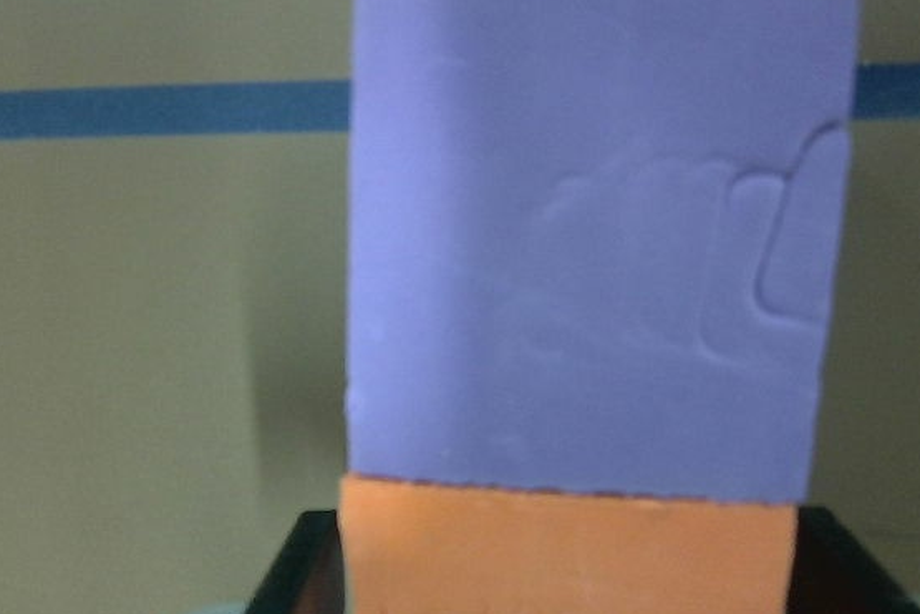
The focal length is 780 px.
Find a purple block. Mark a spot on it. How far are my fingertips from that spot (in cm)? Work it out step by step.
Where the fingertips would meet: at (562, 531), depth ≈ 15.9 cm
Purple block: at (599, 170), depth ≈ 8.8 cm
Forward = object depth − fingertip depth = 8.8 − 15.9 = -7.1 cm
Right of the fingertips ≈ -0.1 cm
Down from the fingertips ≈ -5.8 cm
Straight-line distance = √(forward² + right² + down²) = √((-7.1)² + (-0.1)² + (-5.8)²) = 9.2 cm
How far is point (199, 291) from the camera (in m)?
0.160
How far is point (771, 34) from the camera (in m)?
0.084
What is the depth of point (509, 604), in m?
0.098
